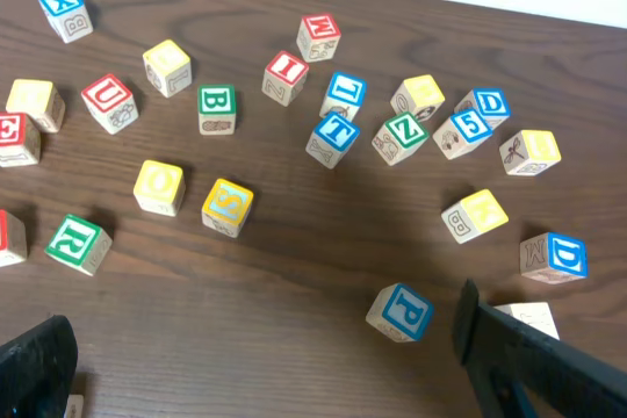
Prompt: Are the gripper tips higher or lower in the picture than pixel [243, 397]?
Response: higher

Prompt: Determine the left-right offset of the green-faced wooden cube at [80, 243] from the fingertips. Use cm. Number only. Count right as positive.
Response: -12

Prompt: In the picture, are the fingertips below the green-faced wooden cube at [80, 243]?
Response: yes

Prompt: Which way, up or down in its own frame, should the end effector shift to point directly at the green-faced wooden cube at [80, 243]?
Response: down

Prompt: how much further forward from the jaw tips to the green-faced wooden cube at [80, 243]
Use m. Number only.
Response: 0.15

